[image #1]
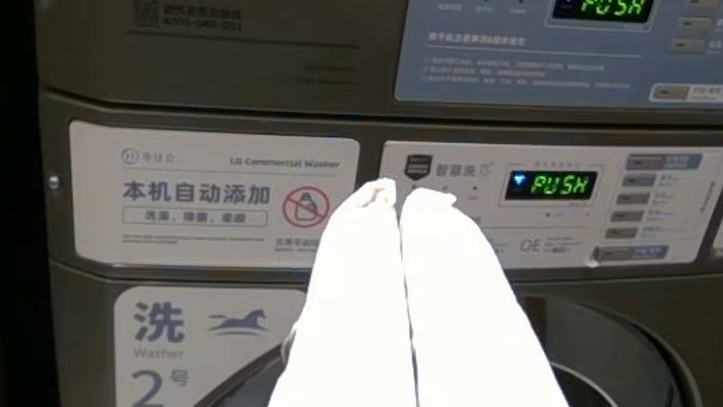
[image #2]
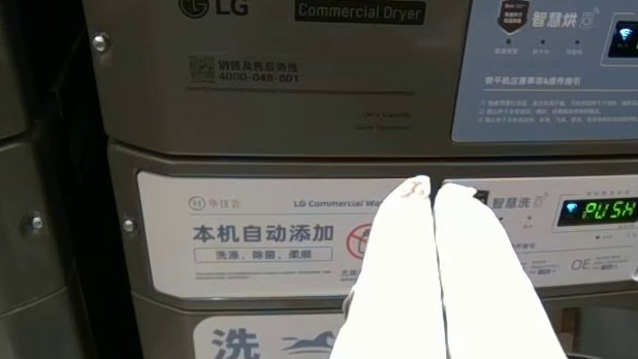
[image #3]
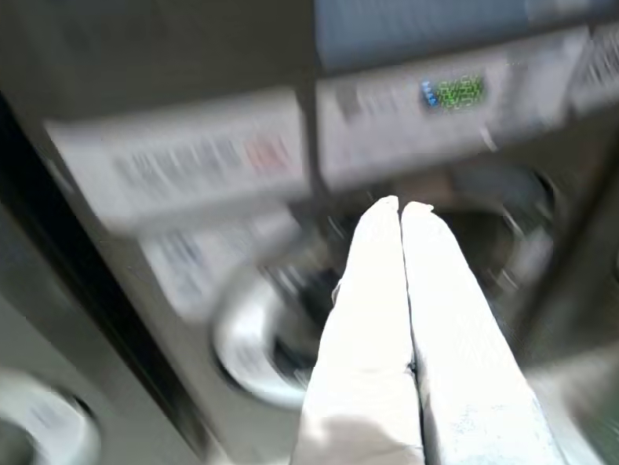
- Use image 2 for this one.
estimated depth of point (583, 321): 22.8in
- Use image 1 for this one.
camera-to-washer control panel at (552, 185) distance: 25.8in
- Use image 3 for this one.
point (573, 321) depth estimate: 41.5in
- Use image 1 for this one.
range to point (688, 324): 30.6in
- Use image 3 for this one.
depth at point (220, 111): 16.3in
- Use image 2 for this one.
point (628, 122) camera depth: 18.2in
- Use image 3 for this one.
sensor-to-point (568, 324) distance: 41.9in
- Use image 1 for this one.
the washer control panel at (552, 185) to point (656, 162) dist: 3.2in
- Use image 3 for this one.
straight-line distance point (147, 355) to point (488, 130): 22.6in
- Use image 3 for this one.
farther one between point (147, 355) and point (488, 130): point (147, 355)
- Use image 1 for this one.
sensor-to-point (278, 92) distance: 22.6in
